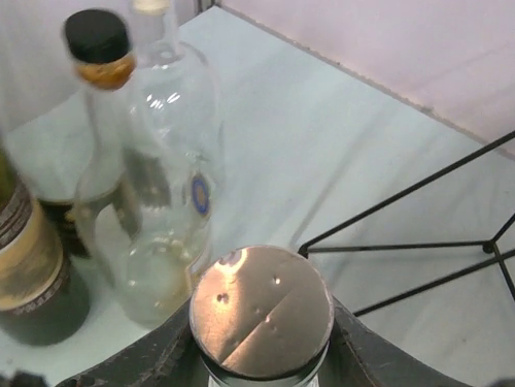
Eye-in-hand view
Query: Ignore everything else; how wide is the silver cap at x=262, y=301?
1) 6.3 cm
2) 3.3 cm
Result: 2) 3.3 cm
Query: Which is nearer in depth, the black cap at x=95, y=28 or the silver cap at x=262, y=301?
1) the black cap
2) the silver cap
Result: 2) the silver cap
